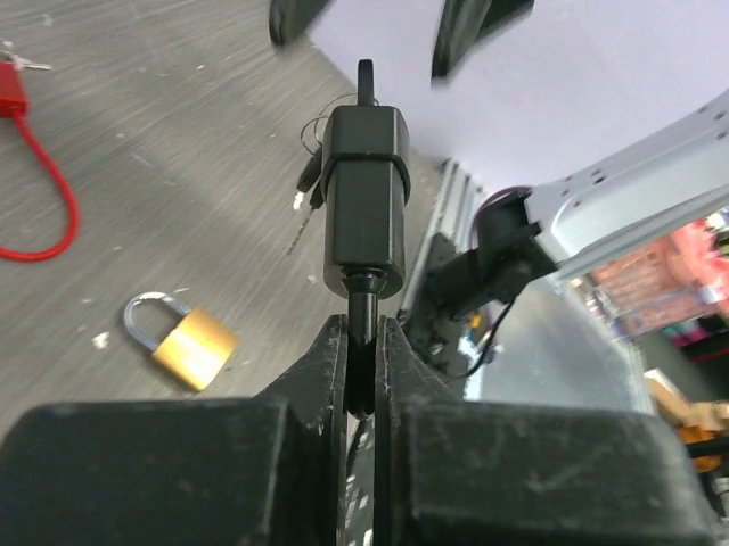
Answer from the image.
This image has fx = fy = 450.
Estimate how far from the lens the black padlock at pixel (365, 199) is. Reply in plain English.
About 5.0 in.
What distance separates the spot at pixel (630, 120) from the brass padlock at pixel (188, 341)? Reply in plain English.
Close to 26.2 in.
Find the distance between the spot at pixel (630, 120) and the camera. Reply in plain English.
Depth: 25.2 in.
Between the black padlock at pixel (365, 199) and the spot at pixel (630, 352), what's the distance? Reply in plain English.
About 37.1 in.
Please tell me the depth of the brass padlock at pixel (188, 341) as seen from the camera. Reply in plain English.
The depth is 11.3 in.
